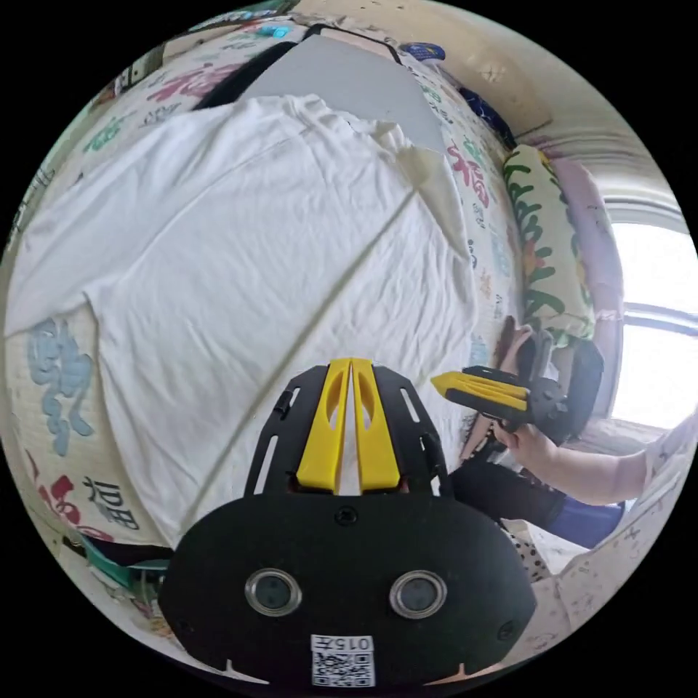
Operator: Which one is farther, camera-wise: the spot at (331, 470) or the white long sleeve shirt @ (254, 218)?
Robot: the white long sleeve shirt @ (254, 218)
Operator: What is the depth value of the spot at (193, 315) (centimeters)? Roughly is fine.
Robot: around 12 centimeters
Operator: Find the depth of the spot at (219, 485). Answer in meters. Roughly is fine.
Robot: around 0.14 meters
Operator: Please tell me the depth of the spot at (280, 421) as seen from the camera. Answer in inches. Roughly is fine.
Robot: around 3 inches
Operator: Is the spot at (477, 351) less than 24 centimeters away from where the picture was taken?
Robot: no
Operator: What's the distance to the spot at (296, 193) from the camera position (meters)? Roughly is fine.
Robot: around 0.14 meters
